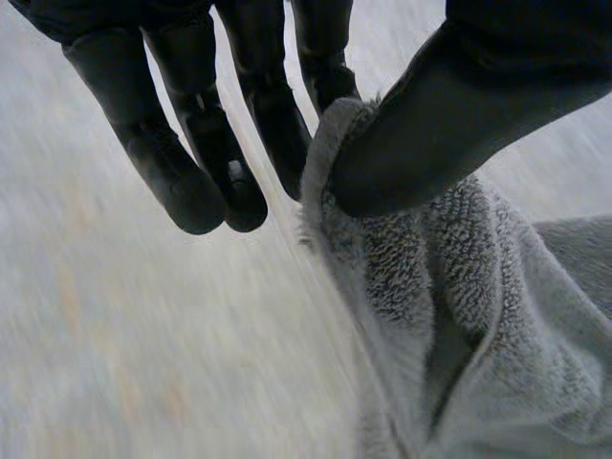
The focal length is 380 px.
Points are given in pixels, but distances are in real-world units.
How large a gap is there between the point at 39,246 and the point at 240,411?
388 mm

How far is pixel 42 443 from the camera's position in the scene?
0.467 metres

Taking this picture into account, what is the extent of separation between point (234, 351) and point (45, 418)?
0.819 feet

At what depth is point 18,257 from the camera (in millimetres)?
550

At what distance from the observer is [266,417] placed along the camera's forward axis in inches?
20.61

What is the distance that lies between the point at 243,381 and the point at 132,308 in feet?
0.639

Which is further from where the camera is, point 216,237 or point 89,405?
point 216,237

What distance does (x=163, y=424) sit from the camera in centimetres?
49.9

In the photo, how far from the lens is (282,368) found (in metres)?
0.553

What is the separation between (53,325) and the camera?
522 millimetres

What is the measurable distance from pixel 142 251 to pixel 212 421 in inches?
10.77

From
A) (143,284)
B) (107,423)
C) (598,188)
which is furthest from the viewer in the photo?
(598,188)

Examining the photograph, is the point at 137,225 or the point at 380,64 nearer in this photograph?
the point at 137,225

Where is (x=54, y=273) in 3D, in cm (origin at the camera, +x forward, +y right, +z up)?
(55.0, -37.4, -6.1)

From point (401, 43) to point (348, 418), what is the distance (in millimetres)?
750

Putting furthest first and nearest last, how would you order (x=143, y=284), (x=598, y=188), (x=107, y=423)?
(x=598, y=188) > (x=143, y=284) > (x=107, y=423)

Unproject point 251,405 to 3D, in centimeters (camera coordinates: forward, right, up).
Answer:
(52.6, -7.9, -24.4)

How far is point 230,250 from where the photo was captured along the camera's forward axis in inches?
24.09

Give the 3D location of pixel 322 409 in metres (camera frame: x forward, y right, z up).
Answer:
(0.540, 0.023, -0.256)

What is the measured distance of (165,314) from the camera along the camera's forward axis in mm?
555

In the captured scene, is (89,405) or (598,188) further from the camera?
(598,188)

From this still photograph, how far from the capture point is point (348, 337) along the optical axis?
23.19 inches

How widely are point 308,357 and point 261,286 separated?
13.0cm
